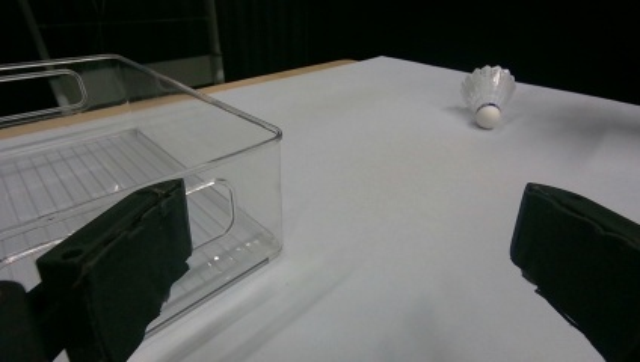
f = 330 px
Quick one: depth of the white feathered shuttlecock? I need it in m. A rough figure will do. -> 0.39 m.
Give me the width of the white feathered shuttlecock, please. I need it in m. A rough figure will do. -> 0.06 m.
